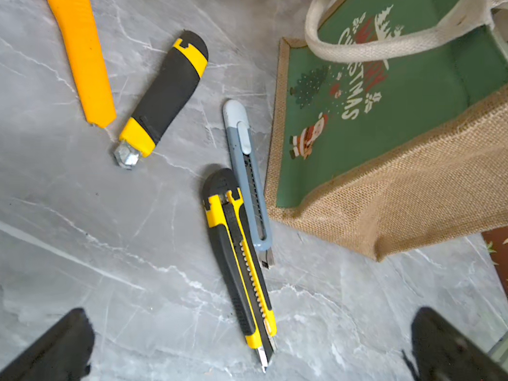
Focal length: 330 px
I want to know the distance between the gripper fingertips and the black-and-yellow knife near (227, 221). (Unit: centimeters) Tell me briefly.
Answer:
approx 19.4 cm
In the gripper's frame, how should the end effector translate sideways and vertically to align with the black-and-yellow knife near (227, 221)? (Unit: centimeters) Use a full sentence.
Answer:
It's 1.9 cm to the left and 9.9 cm down in the gripper's frame.
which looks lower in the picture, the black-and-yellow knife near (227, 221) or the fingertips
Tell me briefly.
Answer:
In the picture, the fingertips appear lower than the black-and-yellow knife near (227, 221).
